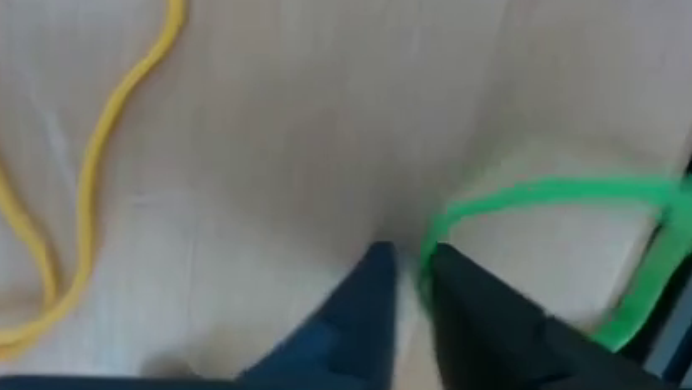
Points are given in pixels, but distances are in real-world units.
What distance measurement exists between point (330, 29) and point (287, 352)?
4.4 cm

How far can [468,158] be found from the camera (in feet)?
0.291

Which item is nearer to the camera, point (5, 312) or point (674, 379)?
point (5, 312)

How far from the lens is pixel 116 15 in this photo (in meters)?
0.072

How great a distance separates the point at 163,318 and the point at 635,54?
3.54 inches

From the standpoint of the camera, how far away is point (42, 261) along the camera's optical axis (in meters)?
0.088

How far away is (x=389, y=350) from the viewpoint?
0.225ft

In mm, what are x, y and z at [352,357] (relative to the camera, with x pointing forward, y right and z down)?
(63, 1, 19)

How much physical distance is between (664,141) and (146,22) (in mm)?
85

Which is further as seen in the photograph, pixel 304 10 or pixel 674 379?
pixel 674 379

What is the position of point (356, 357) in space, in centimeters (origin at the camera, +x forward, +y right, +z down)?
(6.3, 0.1, 1.9)

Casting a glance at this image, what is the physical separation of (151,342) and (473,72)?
7.3cm

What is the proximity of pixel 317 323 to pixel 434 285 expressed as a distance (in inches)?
1.11

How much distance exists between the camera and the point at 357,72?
80 millimetres

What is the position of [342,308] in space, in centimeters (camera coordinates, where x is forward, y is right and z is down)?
(7.6, 0.0, 1.6)

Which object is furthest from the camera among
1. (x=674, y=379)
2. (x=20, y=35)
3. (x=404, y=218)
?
(x=674, y=379)

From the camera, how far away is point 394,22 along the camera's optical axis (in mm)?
77

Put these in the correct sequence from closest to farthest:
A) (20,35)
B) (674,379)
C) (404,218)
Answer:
(20,35) < (404,218) < (674,379)

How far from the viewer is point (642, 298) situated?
0.351ft

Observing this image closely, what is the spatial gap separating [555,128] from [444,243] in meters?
0.027

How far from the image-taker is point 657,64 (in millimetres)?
85

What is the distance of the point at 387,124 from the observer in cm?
8.4

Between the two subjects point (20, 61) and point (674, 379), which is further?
point (674, 379)
